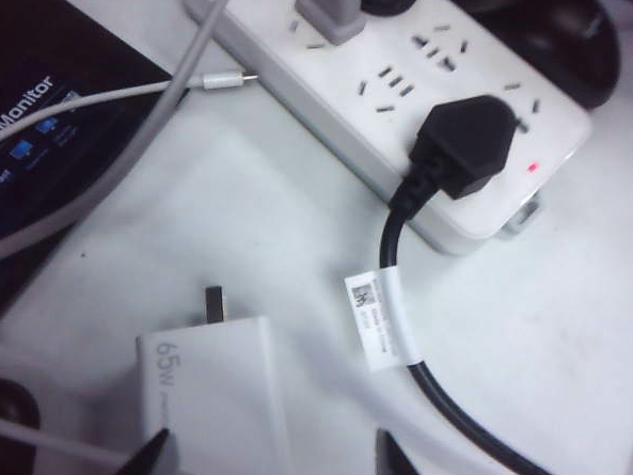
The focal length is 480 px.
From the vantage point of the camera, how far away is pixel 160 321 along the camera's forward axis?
184mm

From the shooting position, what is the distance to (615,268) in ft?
0.69

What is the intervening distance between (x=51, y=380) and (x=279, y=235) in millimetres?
98

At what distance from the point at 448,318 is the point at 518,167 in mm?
65

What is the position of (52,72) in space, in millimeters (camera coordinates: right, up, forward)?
(-113, 71, 211)

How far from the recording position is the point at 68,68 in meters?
0.21

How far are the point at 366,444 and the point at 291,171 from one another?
114 mm

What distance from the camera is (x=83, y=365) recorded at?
0.18m

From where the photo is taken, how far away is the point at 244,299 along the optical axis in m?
0.19

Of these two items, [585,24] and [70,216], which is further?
[585,24]

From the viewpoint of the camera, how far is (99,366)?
17.6 centimetres

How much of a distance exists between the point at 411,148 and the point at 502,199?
0.04 meters

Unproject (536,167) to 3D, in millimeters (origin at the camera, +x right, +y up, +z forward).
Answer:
(86, 28, 190)

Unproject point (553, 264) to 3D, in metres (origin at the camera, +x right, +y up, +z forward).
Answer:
(0.102, -0.011, 0.207)

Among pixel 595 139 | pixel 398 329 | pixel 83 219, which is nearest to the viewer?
pixel 398 329

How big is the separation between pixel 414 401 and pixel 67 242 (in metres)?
0.15

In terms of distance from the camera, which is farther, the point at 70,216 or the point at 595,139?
the point at 595,139

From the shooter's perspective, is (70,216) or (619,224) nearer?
(70,216)

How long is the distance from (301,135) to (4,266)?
12.8cm

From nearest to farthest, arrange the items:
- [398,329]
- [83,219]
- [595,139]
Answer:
[398,329]
[83,219]
[595,139]

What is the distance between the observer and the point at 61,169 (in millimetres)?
196

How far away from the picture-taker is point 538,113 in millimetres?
200

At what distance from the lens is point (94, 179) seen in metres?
0.20
